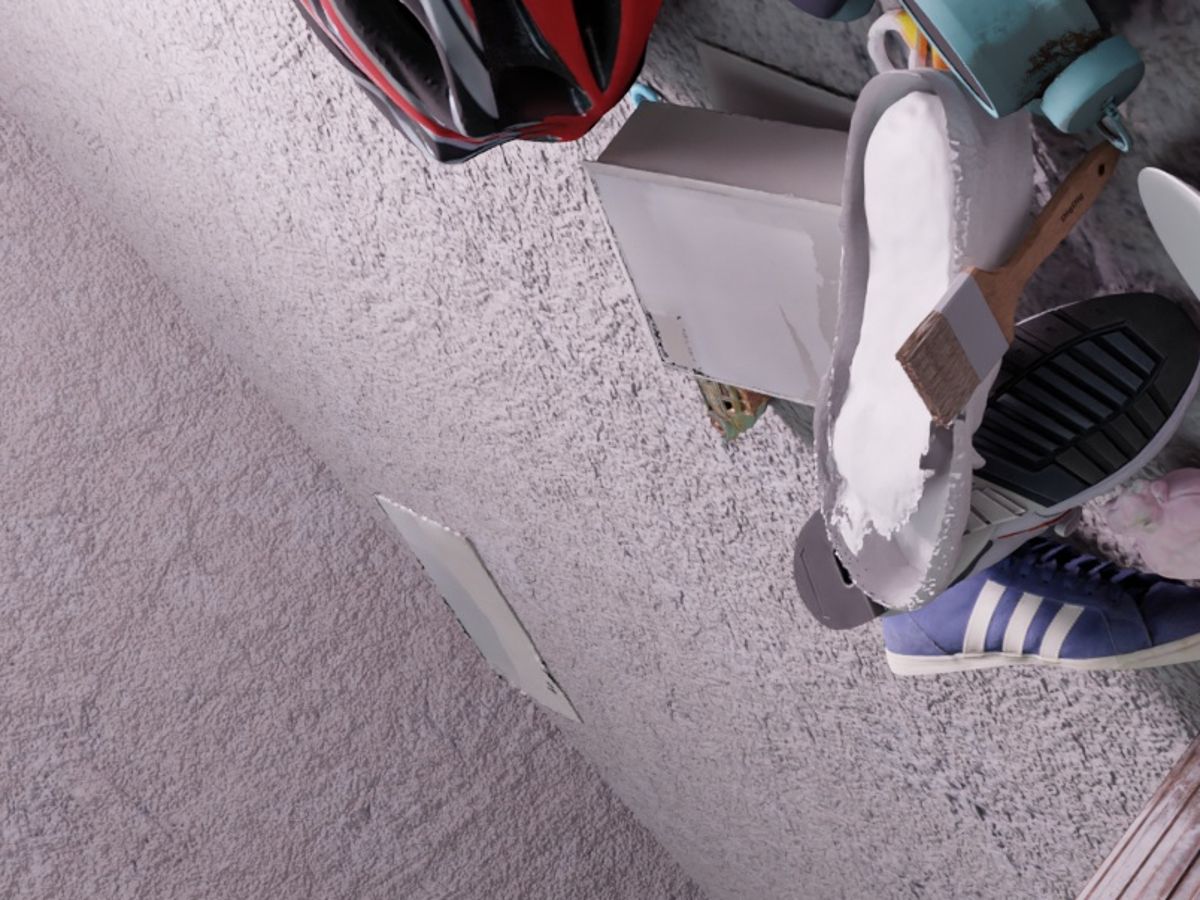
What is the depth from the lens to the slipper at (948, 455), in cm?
60.7
